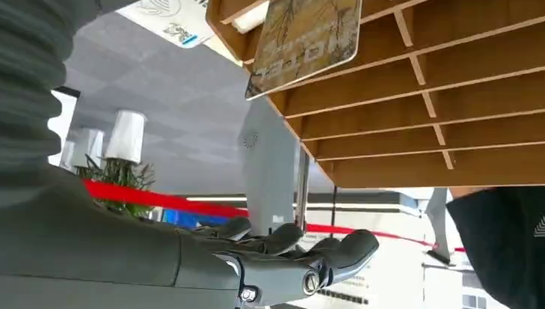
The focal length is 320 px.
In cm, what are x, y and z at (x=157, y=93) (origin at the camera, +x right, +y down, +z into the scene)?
(-86.5, -45.4, 245.2)

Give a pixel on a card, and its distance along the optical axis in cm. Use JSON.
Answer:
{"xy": [306, 31], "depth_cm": 13.8}

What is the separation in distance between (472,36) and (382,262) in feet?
19.211

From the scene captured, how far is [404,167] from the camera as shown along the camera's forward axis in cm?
25.1

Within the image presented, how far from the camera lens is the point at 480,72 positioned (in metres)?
0.163

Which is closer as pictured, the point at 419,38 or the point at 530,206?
the point at 419,38

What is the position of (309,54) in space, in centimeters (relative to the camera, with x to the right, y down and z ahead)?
(1.5, -3.9, 12.8)

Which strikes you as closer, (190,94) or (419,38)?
(419,38)

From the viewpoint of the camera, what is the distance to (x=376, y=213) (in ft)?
18.555

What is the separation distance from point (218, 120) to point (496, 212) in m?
2.496

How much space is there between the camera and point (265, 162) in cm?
139.4

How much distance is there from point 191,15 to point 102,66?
84.27 inches

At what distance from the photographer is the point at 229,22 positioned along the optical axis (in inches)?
8.15

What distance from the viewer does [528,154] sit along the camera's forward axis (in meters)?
0.203

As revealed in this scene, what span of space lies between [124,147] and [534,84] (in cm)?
301.6

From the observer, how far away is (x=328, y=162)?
0.286 metres

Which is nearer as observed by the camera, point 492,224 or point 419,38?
point 419,38

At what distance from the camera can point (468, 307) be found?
196.48 inches
